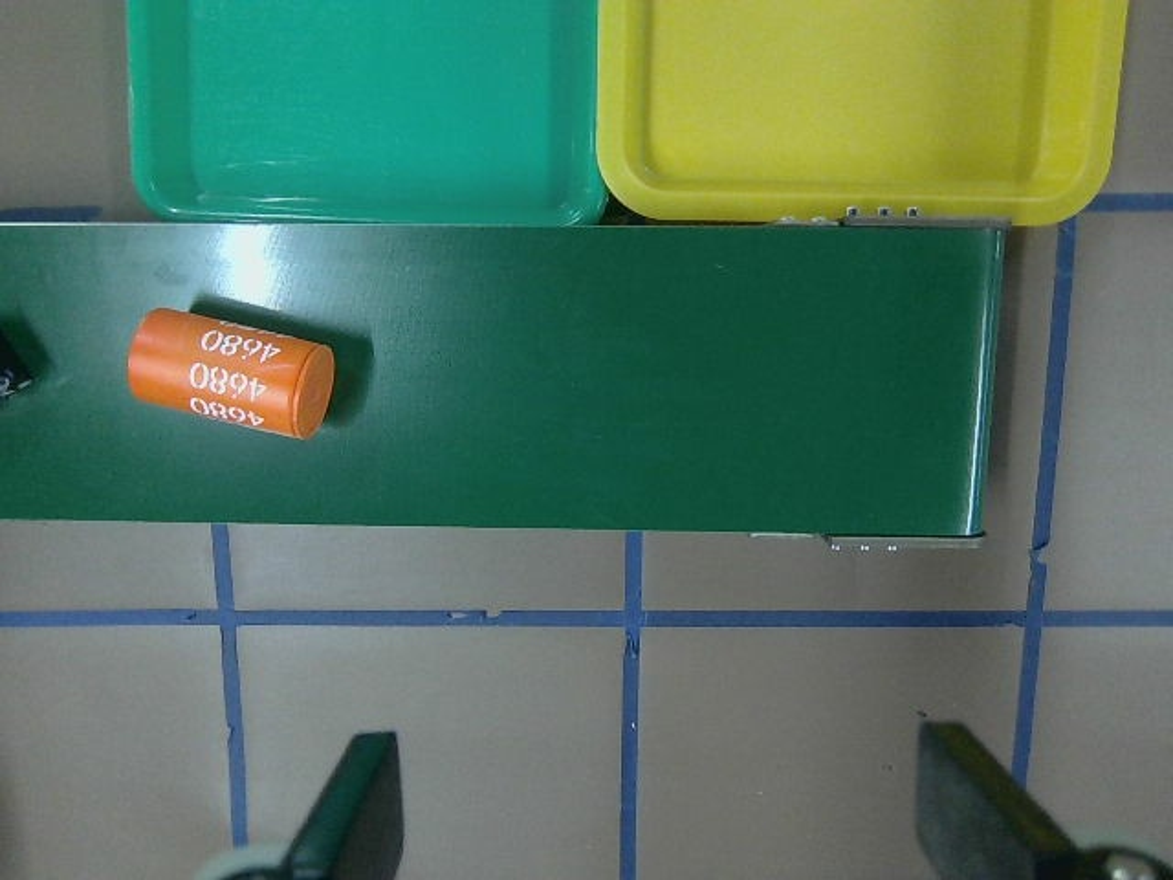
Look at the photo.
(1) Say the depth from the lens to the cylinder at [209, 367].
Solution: About 395 mm.
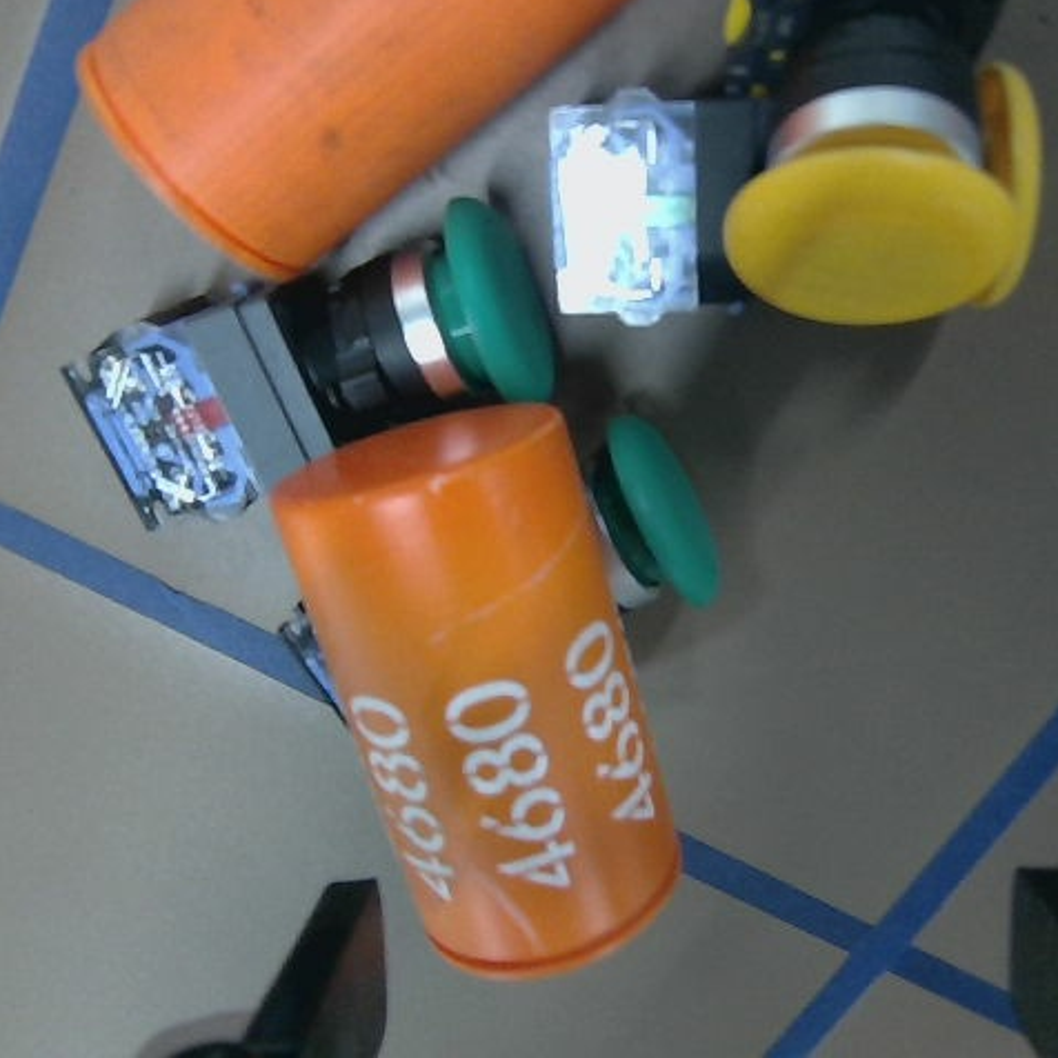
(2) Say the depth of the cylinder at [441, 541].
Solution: About 134 mm.
